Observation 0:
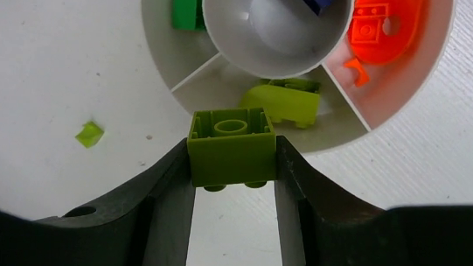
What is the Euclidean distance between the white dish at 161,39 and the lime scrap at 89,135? 6 inches
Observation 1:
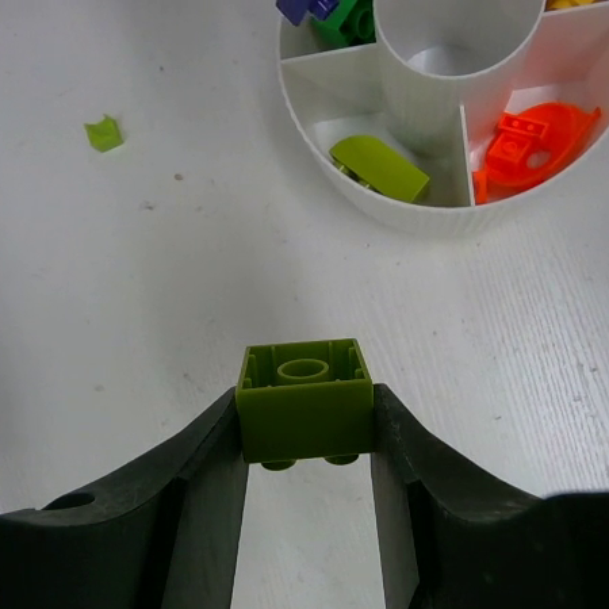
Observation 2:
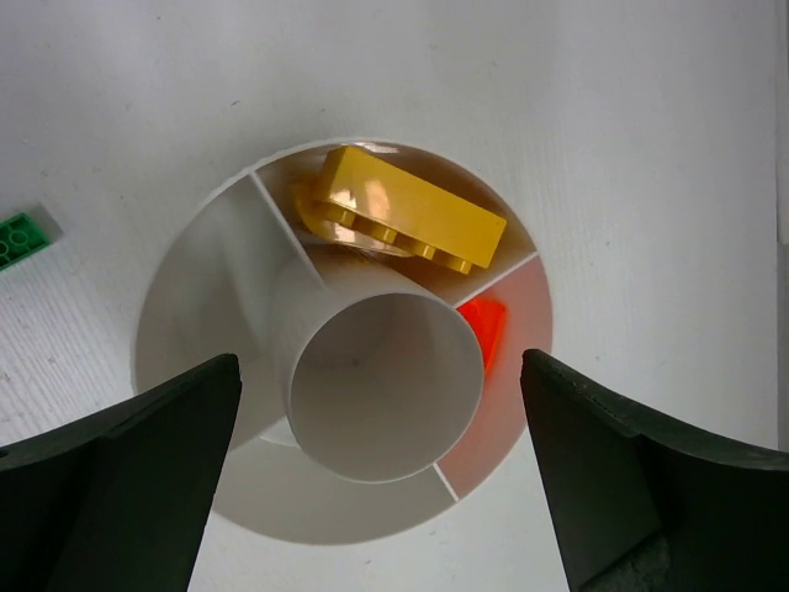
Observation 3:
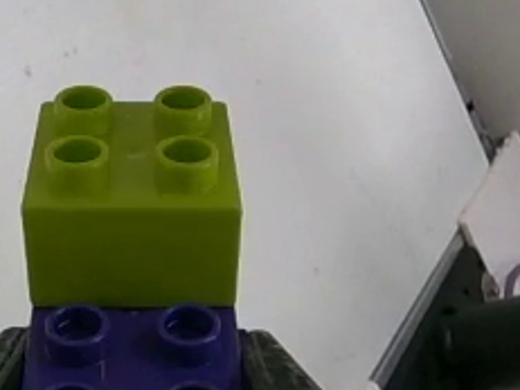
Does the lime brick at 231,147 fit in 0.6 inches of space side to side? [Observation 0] No
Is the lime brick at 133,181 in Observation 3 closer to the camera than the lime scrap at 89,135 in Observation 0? Yes
